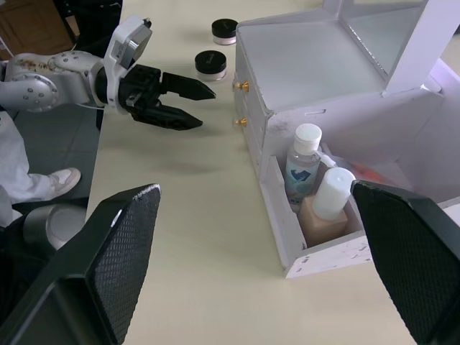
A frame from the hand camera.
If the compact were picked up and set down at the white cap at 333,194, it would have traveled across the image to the right.
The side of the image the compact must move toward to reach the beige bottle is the right.
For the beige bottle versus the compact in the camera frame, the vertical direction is down.
